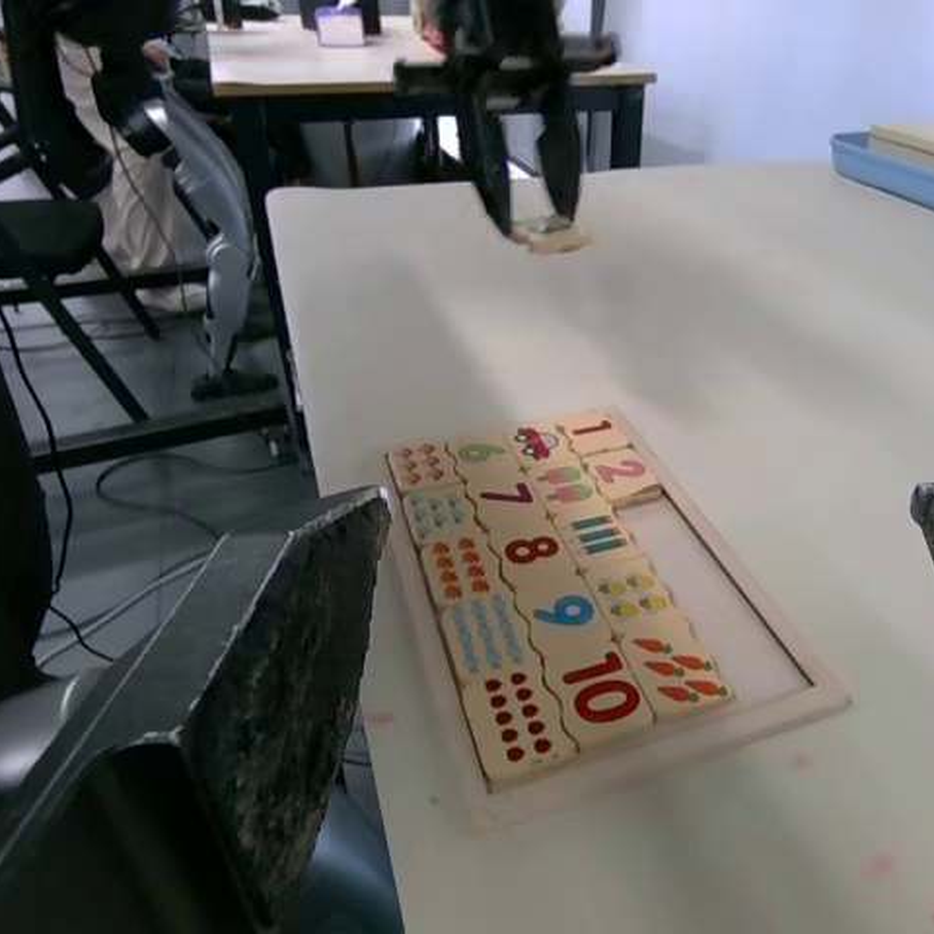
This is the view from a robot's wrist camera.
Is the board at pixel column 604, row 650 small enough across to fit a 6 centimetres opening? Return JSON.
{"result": false}
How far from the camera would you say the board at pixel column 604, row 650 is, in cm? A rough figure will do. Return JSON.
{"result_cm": 26}
